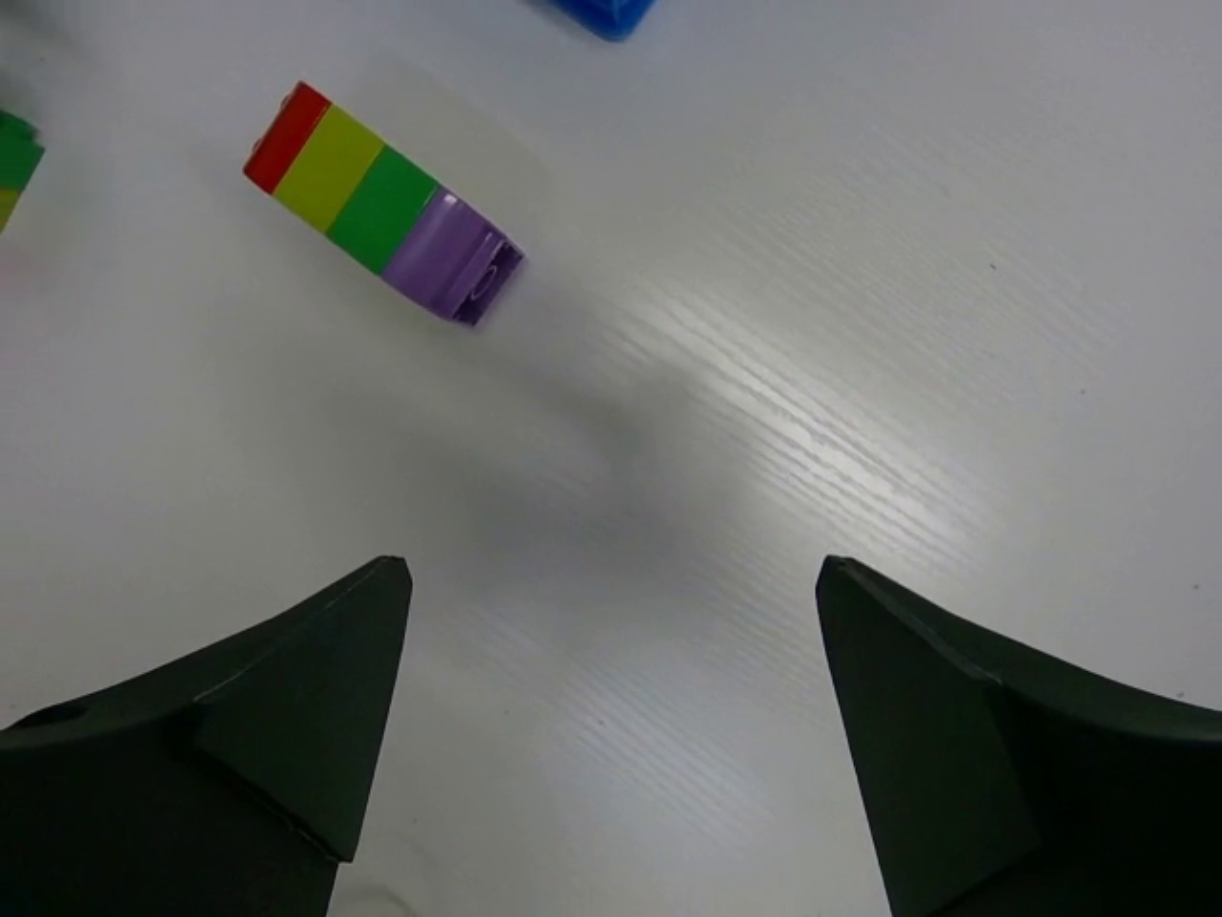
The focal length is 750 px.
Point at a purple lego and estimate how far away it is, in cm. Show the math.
Location: (451, 266)
Opposite edges: (422, 305), (484, 218)
Span in pixels = sqrt((484 - 422)^2 + (305 - 218)^2) = 107 px
Real span: about 3.1 cm
Distance = focal length * real span / span in pixels = 750 * 3.1 / 107 = 21.7 cm
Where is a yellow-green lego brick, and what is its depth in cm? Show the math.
Location: (340, 148)
Opposite edges: (298, 214), (358, 123)
Span in pixels = sqrt((358 - 298)^2 + (214 - 123)^2) = 109 px
Real span: about 3.0 cm
Distance = focal length * real span / span in pixels = 750 * 3.0 / 109 = 20.6 cm
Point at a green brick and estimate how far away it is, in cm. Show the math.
Location: (384, 209)
Opposite edges: (352, 255), (413, 165)
Span in pixels = sqrt((413 - 352)^2 + (255 - 165)^2) = 109 px
Real span: about 3.0 cm
Distance = focal length * real span / span in pixels = 750 * 3.0 / 109 = 20.6 cm
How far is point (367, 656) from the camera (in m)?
0.13
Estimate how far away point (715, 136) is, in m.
0.26
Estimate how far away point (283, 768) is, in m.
0.09
